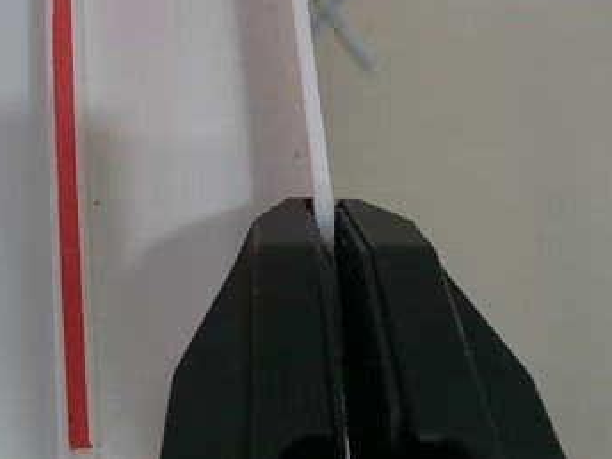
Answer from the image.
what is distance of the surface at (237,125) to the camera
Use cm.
11.8 centimetres
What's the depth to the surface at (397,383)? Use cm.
6.4 centimetres
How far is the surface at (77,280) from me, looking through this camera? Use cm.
10.9 centimetres
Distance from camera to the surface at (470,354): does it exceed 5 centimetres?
Yes
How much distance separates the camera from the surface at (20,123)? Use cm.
11.5 centimetres
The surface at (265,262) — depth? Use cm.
7.6 centimetres
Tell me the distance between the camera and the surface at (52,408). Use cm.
10.5 centimetres
